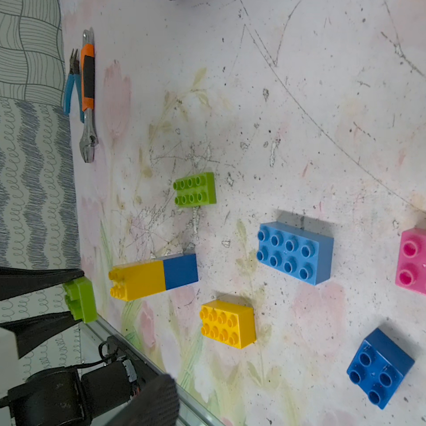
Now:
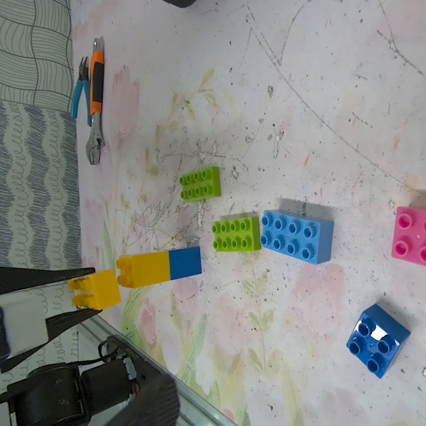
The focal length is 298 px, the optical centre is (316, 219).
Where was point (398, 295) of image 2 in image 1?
[402, 320]
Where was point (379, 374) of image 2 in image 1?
[381, 405]
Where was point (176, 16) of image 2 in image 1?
[166, 8]
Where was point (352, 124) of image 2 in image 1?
[353, 135]
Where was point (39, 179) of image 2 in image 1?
[34, 176]
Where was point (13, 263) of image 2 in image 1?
[10, 262]
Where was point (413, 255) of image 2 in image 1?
[419, 285]
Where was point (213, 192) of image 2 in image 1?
[207, 199]
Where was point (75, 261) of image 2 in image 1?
[74, 259]
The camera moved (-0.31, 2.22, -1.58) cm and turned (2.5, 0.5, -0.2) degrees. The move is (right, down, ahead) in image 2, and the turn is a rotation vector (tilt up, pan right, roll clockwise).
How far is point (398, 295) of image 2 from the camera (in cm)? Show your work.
Same point in image 1: (402, 320)
Lens distortion: small, but non-square pixels can throw off triangulation
Depth by eye ≈ 21.5 cm
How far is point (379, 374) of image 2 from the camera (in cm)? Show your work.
Same point in image 1: (381, 405)
Lens distortion: small, but non-square pixels can throw off triangulation
Depth by eye ≈ 20.5 cm
